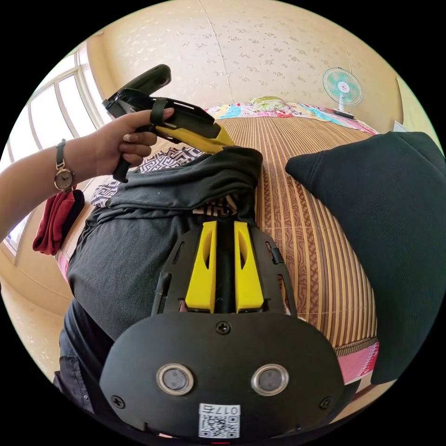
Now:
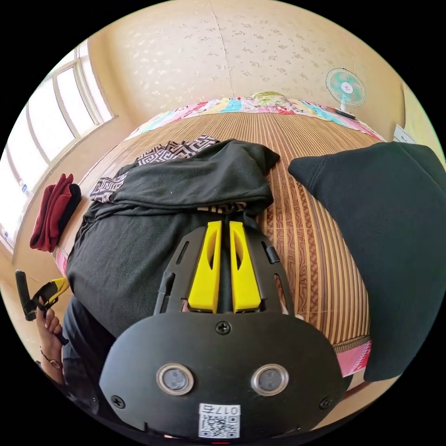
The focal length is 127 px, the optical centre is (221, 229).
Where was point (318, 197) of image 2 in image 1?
[316, 195]
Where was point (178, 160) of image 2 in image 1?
[178, 164]
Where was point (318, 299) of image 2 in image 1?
[318, 300]
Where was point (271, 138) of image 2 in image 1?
[269, 140]
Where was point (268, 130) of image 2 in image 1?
[266, 133]
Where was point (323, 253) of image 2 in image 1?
[323, 252]
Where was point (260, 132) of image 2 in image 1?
[259, 135]
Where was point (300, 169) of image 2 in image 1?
[297, 167]
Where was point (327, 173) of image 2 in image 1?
[324, 169]
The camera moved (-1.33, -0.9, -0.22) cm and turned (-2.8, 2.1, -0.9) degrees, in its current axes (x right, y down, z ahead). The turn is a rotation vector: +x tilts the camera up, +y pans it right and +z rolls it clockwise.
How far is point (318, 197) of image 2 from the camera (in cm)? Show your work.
In image 1: (316, 195)
Lens distortion: too large to triangulate
Depth: about 18.5 cm
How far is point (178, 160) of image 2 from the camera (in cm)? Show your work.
In image 1: (178, 164)
Lens distortion: too large to triangulate
Depth: about 28.3 cm
